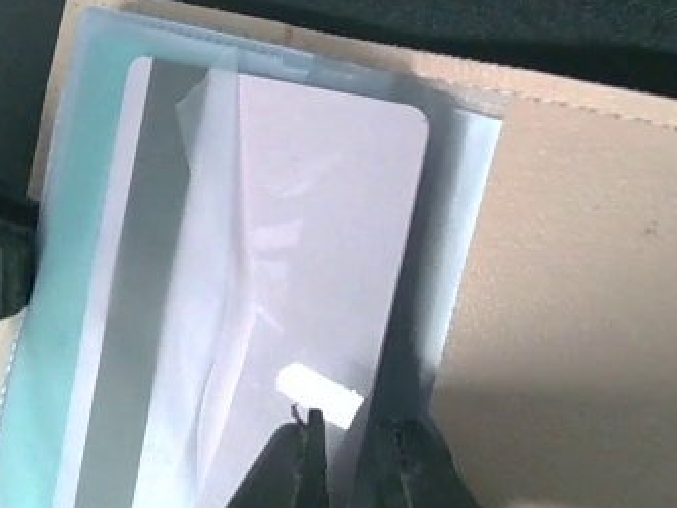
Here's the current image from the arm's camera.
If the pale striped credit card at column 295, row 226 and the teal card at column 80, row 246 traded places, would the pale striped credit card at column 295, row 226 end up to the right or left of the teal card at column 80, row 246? left
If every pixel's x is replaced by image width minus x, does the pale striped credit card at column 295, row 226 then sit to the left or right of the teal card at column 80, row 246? left
